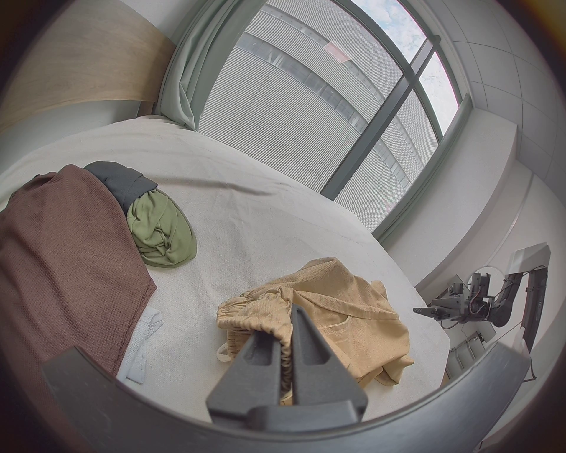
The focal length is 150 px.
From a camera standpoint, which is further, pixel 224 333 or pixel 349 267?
pixel 349 267

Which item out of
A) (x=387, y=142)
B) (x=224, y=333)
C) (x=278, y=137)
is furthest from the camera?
(x=387, y=142)

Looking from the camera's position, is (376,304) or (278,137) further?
(278,137)

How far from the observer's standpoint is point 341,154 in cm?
131.0

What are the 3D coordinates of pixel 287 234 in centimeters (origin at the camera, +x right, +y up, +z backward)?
(1.3, -2.0, -43.3)

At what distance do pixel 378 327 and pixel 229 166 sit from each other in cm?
70.2

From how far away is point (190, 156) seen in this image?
476 mm

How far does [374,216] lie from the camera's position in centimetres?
178.4

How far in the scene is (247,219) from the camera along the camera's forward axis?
0.380 meters

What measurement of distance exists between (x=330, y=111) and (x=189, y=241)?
1380mm

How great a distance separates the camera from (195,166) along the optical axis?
0.437 meters

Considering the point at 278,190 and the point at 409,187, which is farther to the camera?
the point at 409,187

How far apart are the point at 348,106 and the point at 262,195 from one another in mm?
1224

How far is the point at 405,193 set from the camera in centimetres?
158.3

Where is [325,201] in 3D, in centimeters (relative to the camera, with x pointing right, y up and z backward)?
(33.2, 20.3, -116.6)

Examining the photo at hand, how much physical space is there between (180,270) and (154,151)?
1.423 ft

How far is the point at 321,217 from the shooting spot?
74.8 centimetres

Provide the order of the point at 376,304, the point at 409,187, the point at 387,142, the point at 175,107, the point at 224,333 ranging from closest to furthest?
the point at 224,333 → the point at 376,304 → the point at 175,107 → the point at 387,142 → the point at 409,187

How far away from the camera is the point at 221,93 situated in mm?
768

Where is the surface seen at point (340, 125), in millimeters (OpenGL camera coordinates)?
(499, 880, -1130)

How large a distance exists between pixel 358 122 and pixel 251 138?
987 mm

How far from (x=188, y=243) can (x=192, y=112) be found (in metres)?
0.977

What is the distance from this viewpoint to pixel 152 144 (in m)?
0.387
